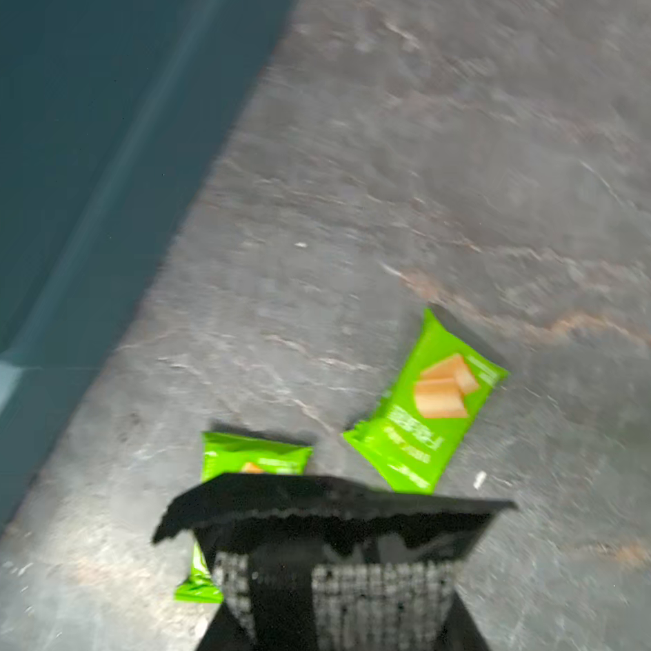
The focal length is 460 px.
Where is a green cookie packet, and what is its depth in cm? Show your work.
Location: (420, 421)
Edge pixels: (381, 473), (466, 344)
Span in pixels = √((466 - 381)² + (473 - 344)²) = 154 px
Real span ≈ 7.2 cm
Distance = focal length · real span / span in pixels = 460 · 7.2 / 154 = 21.5 cm
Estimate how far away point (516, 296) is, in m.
0.243
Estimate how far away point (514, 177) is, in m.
0.247
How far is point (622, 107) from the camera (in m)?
0.254
